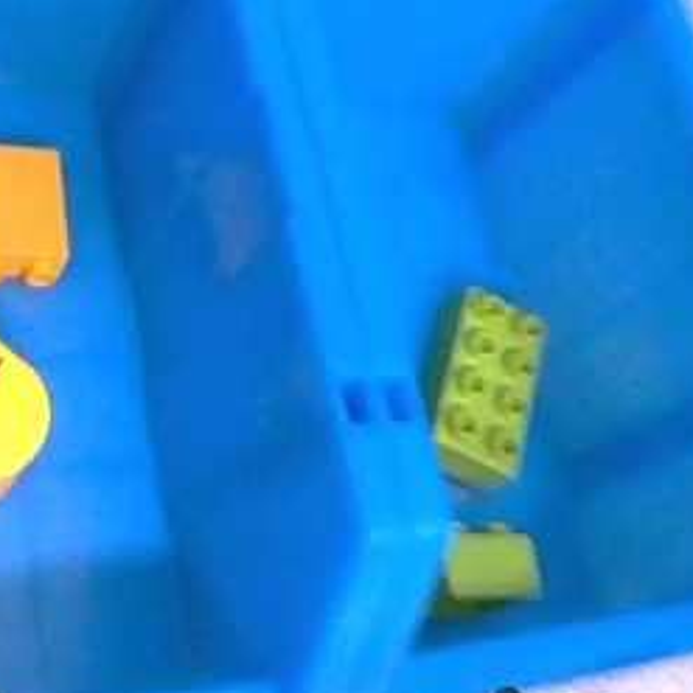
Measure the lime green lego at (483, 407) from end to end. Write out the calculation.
Actual size ≈ 6.6 cm
Edges: (468, 484), (505, 302)
Size in the image = sqrt((505 - 468)^2 + (484 - 302)^2) = 186 px
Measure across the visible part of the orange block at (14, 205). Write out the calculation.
Actual size ≈ 4.1 cm
Edges: (14, 147), (14, 276)
Size in the image = 276 - 147 = 129 px
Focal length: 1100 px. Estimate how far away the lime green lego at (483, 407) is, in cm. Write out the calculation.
Distance from the camera = focal length * actual size / size in the image = 1100 * 6.6 / 186 = 39.0 cm
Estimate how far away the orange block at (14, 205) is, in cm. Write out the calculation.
Distance from the camera = focal length * actual size / size in the image = 1100 * 4.1 / 129 = 35.0 cm
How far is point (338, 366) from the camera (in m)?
0.24
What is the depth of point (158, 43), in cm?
32.6
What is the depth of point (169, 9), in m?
0.32
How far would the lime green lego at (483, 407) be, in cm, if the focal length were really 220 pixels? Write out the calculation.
Distance from the camera = focal length * actual size / size in the image = 220 * 6.6 / 186 = 7.8 cm
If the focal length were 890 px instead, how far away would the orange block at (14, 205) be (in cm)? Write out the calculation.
Distance from the camera = focal length * actual size / size in the image = 890 * 4.1 / 129 = 28.3 cm
